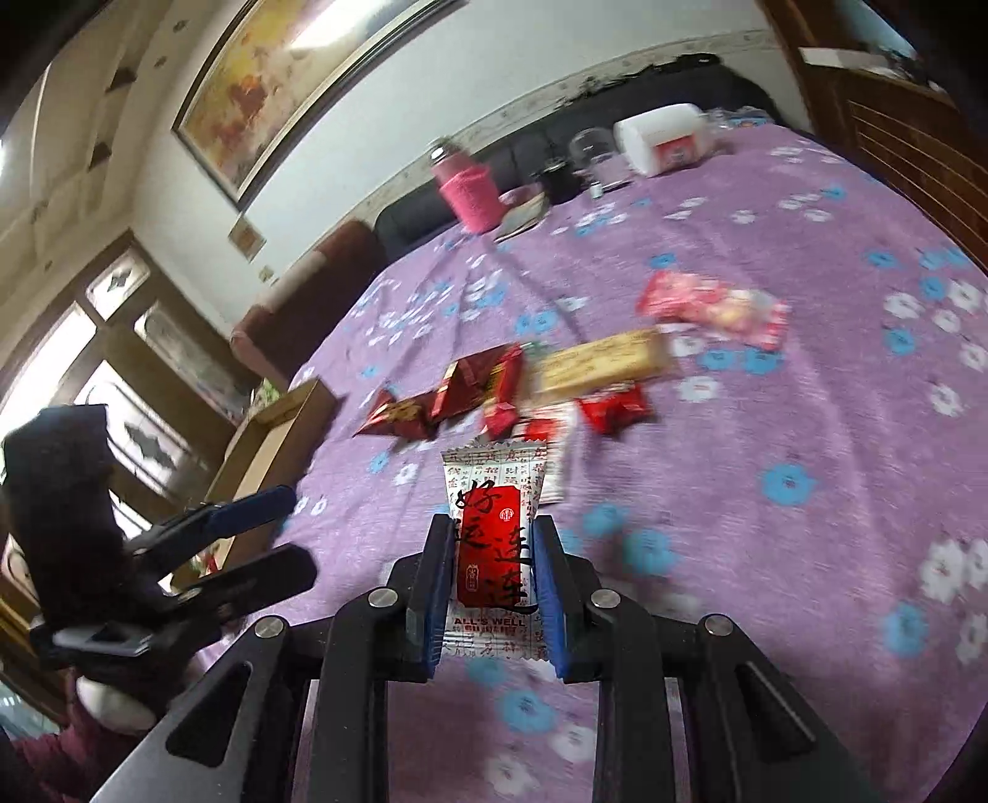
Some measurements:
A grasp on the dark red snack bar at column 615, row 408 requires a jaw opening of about 2.1 cm.
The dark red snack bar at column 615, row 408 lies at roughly 17.7 cm from the camera.
